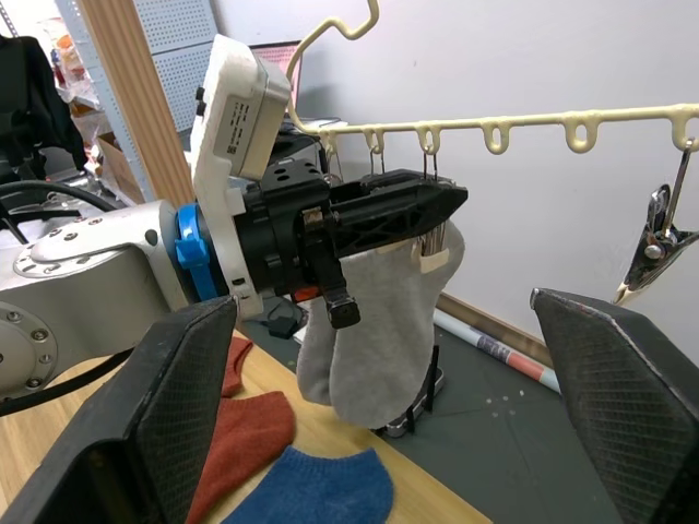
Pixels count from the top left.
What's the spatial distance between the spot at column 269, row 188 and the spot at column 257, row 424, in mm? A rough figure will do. 261 millimeters
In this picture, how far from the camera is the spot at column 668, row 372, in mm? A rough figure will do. 65 millimeters
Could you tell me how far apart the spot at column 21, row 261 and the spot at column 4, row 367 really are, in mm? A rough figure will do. 43 millimeters
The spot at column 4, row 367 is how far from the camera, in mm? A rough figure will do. 169 millimeters
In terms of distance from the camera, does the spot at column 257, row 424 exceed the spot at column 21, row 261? yes
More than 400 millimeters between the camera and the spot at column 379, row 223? no
